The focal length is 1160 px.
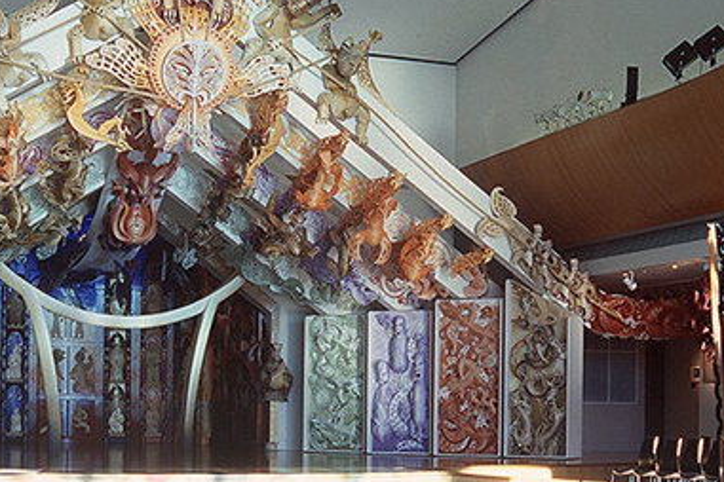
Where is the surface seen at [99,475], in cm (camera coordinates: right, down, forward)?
(-308, 276, 1333)

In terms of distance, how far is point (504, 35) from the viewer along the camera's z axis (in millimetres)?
20672

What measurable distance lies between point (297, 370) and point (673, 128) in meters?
8.22

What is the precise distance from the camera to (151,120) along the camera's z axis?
15106 millimetres

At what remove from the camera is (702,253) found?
1510 centimetres

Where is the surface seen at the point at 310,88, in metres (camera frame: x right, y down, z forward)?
(-0.69, -2.02, 15.50)

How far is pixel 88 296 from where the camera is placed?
22643mm

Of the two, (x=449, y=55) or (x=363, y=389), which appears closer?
(x=363, y=389)

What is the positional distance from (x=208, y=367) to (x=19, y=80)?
9504mm

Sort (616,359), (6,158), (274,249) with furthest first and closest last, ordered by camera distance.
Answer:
(616,359) → (274,249) → (6,158)

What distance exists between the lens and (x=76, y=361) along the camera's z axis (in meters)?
22.1

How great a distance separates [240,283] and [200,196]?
194 cm

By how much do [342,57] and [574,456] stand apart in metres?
6.56

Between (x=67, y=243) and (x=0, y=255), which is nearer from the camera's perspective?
(x=0, y=255)

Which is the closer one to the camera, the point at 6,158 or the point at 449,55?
the point at 6,158

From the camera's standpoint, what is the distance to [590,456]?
61.6ft

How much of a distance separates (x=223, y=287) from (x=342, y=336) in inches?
84.4

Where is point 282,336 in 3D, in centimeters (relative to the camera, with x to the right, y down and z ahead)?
(-135, 162, 1946)

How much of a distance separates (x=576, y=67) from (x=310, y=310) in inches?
223

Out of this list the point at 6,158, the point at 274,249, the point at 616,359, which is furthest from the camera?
the point at 616,359

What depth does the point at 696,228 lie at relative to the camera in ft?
50.4

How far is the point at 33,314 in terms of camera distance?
1758cm

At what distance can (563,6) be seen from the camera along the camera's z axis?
62.0ft
